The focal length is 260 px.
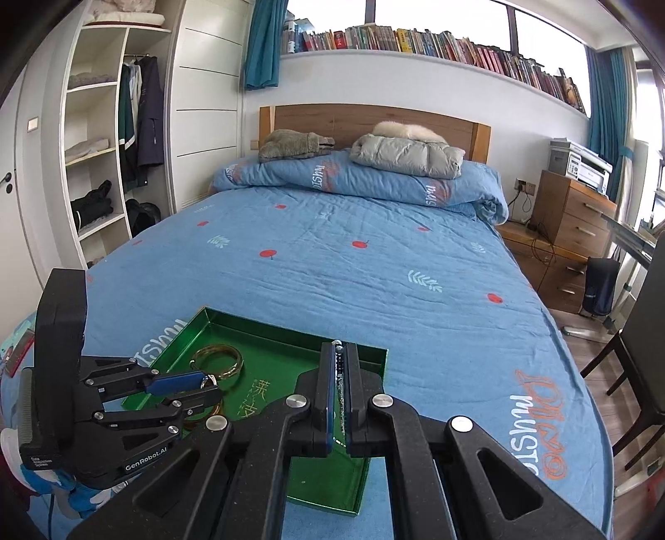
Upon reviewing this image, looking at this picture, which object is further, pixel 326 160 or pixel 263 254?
pixel 326 160

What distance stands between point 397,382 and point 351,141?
154.6 cm

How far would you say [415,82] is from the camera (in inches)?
47.35

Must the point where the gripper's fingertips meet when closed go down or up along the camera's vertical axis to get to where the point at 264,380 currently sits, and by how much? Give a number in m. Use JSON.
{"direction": "down", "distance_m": 0.092}

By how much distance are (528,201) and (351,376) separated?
1906 mm

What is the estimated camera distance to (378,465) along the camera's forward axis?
0.227 meters

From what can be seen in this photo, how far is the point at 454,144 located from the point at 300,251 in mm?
1296

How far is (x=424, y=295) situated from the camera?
0.522 m

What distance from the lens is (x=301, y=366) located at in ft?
1.114

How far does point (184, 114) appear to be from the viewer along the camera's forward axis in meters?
1.081

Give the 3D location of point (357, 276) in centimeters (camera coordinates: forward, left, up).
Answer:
(56.3, -4.2, 1.5)

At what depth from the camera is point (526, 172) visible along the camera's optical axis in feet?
4.154

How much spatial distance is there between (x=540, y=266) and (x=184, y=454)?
1680mm

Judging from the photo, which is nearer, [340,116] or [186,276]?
[186,276]

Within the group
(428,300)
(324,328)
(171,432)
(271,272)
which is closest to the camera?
(171,432)

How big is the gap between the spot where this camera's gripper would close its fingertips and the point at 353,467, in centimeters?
18.5

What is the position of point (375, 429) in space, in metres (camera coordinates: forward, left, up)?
(0.068, -0.011, -0.044)

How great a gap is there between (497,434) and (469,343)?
0.178 m

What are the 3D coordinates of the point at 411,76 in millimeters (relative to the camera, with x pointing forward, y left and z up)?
(1187, -467, 1318)

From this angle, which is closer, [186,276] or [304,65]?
[186,276]

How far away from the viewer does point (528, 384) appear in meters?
0.307

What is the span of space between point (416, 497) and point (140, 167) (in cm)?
166.9

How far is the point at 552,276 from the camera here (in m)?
1.173

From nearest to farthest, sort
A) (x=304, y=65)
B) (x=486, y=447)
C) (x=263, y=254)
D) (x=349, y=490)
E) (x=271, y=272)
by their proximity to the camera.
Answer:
(x=486, y=447) < (x=349, y=490) < (x=271, y=272) < (x=263, y=254) < (x=304, y=65)

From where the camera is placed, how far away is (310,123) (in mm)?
1466

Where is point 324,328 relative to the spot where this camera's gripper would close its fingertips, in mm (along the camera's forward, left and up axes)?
(285, 23, -37)

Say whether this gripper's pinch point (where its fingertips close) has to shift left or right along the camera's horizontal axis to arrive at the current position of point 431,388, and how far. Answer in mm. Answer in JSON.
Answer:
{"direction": "right", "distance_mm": 128}
